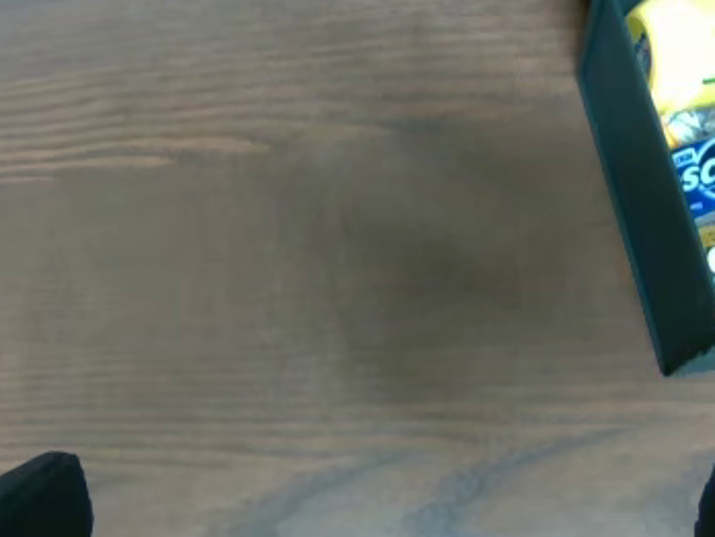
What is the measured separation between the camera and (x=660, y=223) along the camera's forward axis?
29.4cm

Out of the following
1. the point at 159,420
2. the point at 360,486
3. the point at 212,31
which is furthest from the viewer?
the point at 212,31

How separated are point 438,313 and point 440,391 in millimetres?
41

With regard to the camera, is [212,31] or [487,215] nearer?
[487,215]

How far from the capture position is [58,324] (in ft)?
1.278

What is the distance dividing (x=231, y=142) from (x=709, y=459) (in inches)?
12.27

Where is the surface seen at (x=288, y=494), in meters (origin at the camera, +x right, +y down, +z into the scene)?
(-0.034, 0.113, 0.337)

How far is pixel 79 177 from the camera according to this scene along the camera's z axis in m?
0.420

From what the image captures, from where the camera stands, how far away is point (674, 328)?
299 mm

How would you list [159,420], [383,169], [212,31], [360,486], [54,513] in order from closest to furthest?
[54,513], [360,486], [159,420], [383,169], [212,31]

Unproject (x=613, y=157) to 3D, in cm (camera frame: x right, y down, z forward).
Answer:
(13.6, -5.9, 34.6)

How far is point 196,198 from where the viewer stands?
401 millimetres

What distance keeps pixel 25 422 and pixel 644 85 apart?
14.19 inches

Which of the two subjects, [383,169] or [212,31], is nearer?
[383,169]

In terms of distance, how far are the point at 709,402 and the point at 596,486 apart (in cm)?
6.9

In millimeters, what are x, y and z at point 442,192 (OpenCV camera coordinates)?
(48, -43, 375)

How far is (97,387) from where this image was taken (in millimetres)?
373

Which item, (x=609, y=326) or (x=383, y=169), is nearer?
(x=609, y=326)

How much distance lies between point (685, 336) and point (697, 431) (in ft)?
0.190

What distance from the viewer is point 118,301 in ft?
1.272

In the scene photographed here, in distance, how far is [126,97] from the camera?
1.423ft

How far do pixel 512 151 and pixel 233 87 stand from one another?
0.588ft

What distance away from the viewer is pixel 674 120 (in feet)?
1.055
